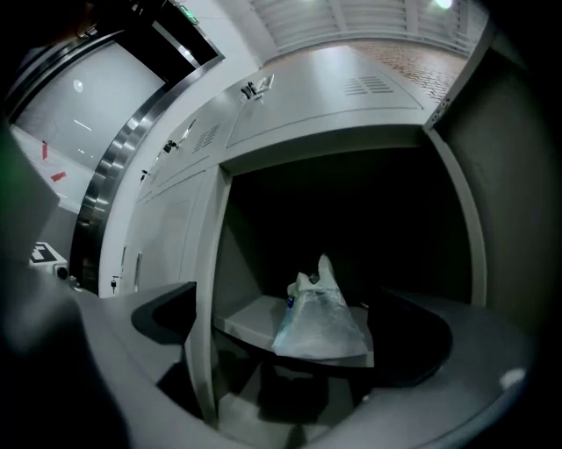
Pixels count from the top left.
Tell me if the spot at 197,180 is beyond 32 cm from the camera. Answer yes or no. Answer: no
i need the depth for the spot at 185,127
In centimeters, please. Round it. Tell me briefly. Answer: It's 38 cm away.
From the spot at 185,127, how far is the spot at 287,118? In centimeters, please. Round it. Tell me briefly. Answer: Just about 50 cm.
Along the viewing direction, how far away is the spot at 287,118? In centimeters, please. Round it. Tell me briefly. Answer: 14 cm or so.
Tell me how far into the scene the spot at 224,329 sits, measured from the camera. In centimeters, please. Round it. Tell me briefly. Answer: It's 14 cm away.
